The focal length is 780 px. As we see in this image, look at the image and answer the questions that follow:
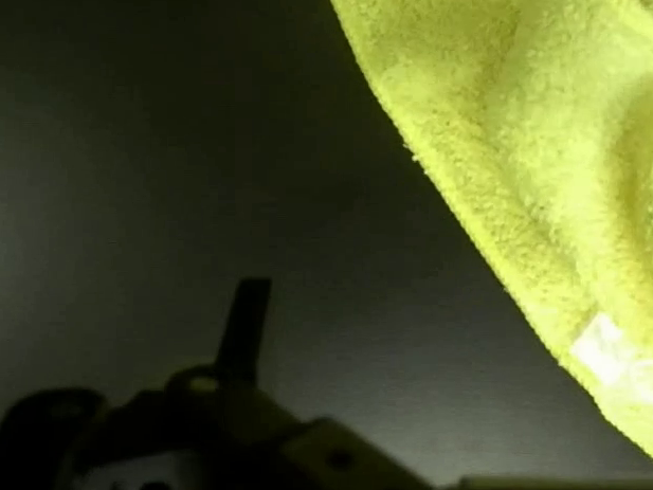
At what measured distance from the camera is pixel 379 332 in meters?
0.262

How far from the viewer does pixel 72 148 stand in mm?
253

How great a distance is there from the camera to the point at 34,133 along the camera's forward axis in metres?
0.253

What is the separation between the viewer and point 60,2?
247 mm

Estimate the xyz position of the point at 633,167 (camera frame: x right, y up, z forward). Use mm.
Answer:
(84, 21, 210)

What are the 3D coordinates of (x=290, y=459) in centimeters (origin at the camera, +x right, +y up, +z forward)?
(-0.4, -2.5, 9.3)

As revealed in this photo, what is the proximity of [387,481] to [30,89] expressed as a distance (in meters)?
0.207

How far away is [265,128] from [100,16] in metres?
0.064

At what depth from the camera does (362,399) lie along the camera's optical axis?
0.266 meters

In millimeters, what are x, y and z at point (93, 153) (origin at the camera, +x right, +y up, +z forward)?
(-76, 30, 253)

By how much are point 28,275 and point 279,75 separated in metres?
0.106

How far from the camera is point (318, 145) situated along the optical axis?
0.253 meters

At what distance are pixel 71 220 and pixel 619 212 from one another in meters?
0.171

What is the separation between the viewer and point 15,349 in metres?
0.263

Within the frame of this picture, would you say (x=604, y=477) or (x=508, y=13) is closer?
(x=508, y=13)

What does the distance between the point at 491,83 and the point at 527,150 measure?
1.07 inches

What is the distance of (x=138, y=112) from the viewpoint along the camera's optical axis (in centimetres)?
25.2

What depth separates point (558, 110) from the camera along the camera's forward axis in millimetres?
212

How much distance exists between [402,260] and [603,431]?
90 millimetres
